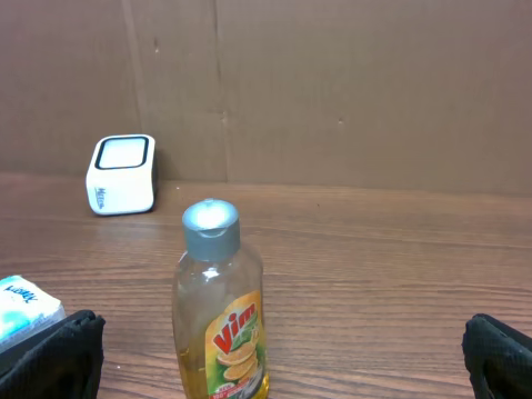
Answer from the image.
As pictured, are the gripper fingers to the right or the left of the silver cap at (210, 218)?
A) right B) left
Answer: A) right
Which horizontal direction in the frame should the gripper slide to line up with the bottle?
A) right B) left
Answer: B) left
Does the bottle need to move down or up in the image so that it reaches the silver cap at (210, 218)?
A) down B) up
Answer: B) up
